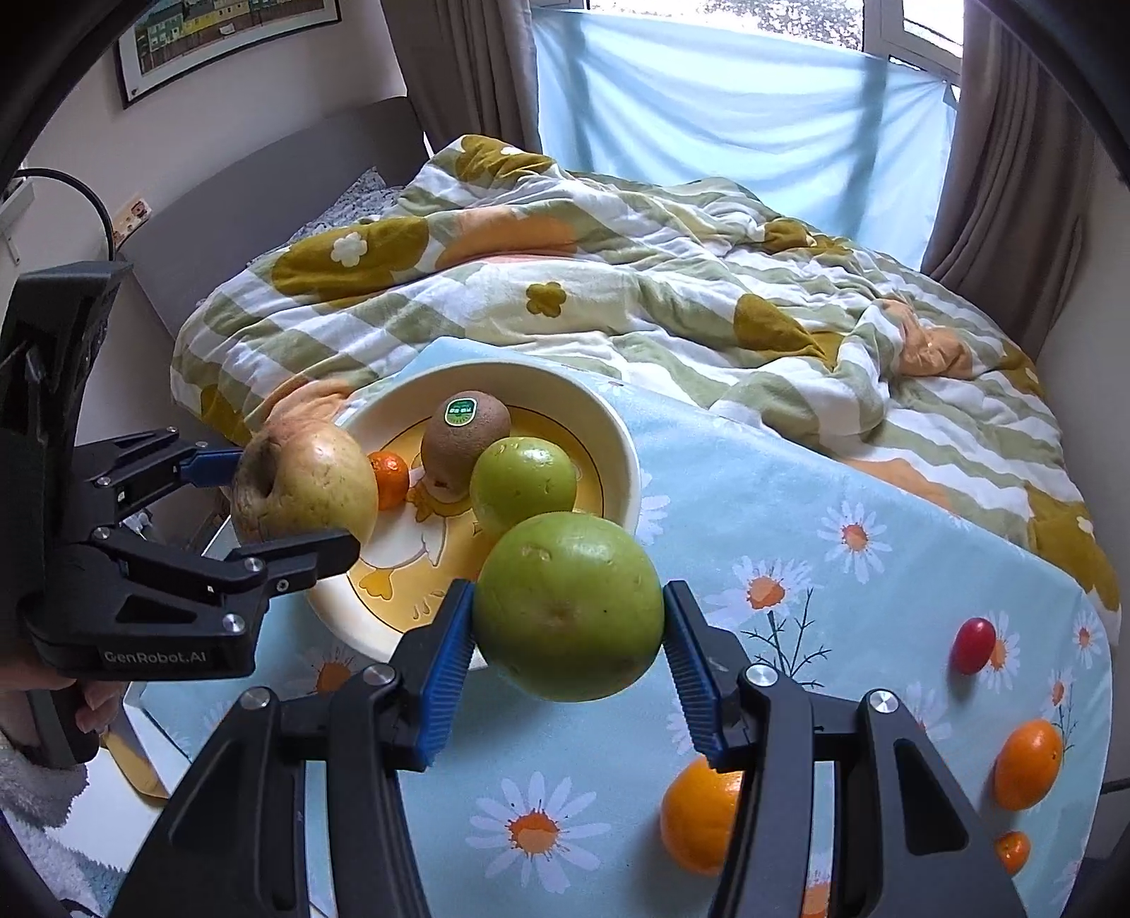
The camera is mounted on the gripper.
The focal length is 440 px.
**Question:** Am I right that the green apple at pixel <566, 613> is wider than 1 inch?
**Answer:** Yes

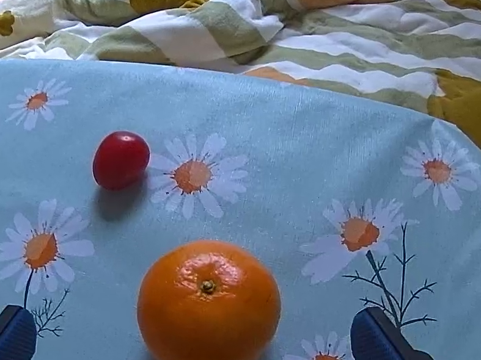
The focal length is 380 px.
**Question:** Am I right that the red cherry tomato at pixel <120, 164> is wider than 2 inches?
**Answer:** No

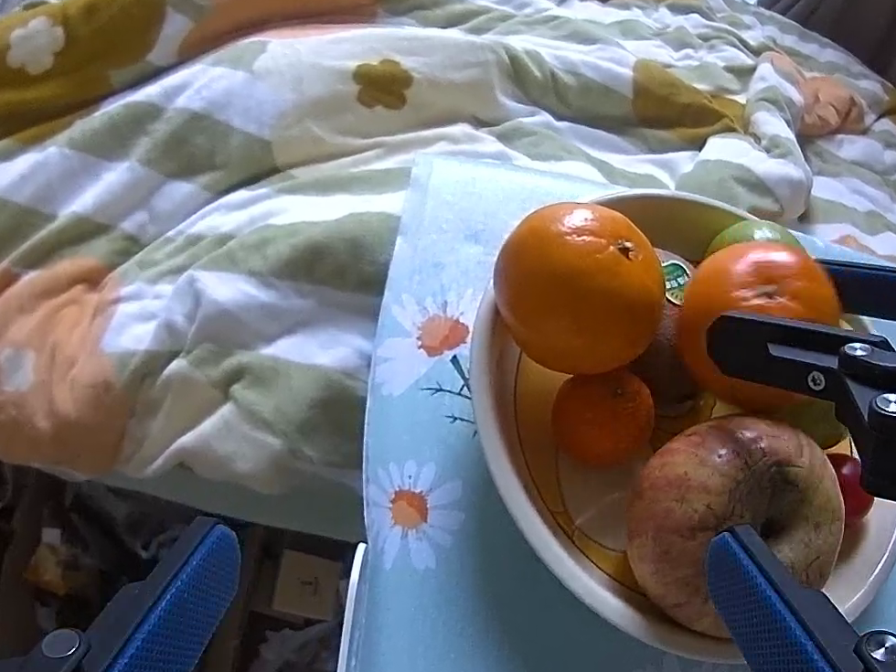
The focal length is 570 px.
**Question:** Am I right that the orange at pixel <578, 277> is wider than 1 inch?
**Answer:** Yes

